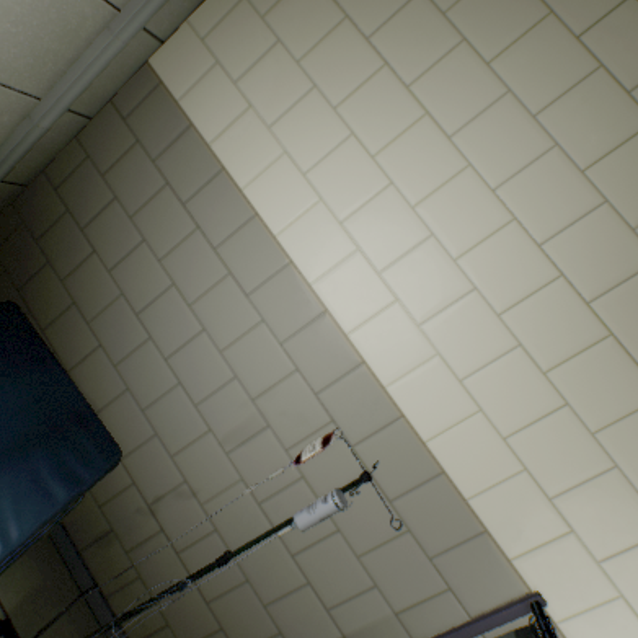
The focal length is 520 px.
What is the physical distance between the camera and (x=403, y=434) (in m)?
2.13

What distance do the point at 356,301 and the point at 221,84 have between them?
1.08m

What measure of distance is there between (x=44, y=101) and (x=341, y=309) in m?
1.48

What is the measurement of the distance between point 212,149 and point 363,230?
0.74 metres

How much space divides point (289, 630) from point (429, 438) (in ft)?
3.48

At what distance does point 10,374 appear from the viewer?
170cm

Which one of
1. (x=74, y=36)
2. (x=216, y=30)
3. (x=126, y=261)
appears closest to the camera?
(x=74, y=36)

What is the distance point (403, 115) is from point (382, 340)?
0.86 metres

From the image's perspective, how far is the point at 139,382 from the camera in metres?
2.37

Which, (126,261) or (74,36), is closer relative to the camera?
(74,36)

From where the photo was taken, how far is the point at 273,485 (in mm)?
2278

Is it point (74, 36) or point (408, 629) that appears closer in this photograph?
point (74, 36)

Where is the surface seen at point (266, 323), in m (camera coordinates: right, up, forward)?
(-0.23, -0.01, 2.20)

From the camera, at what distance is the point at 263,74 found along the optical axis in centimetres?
208

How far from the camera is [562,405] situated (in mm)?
1992

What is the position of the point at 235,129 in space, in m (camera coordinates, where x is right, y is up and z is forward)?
(-0.36, 0.81, 2.13)

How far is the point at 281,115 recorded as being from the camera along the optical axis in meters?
2.08

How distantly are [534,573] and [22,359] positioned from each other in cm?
200

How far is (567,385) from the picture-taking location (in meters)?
1.98

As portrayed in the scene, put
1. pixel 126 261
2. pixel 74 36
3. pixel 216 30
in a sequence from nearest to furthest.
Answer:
1. pixel 74 36
2. pixel 216 30
3. pixel 126 261

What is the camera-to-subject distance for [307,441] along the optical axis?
2.22 metres

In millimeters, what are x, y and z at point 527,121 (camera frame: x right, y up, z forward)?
(716, 700, 1902)
